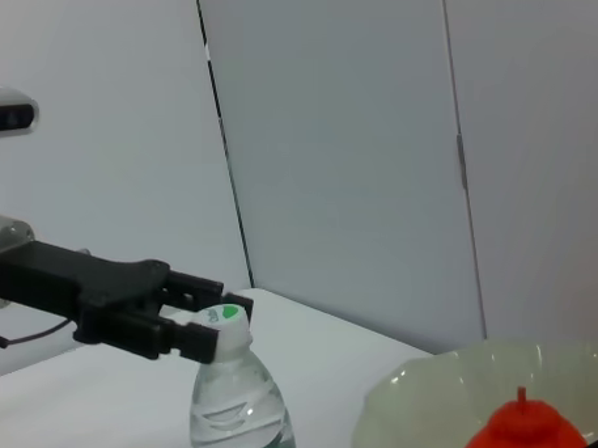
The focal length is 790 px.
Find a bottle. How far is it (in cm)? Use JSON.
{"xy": [244, 435], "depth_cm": 44.2}
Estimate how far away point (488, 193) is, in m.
0.66
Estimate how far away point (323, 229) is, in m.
0.89
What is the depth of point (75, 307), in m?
0.46
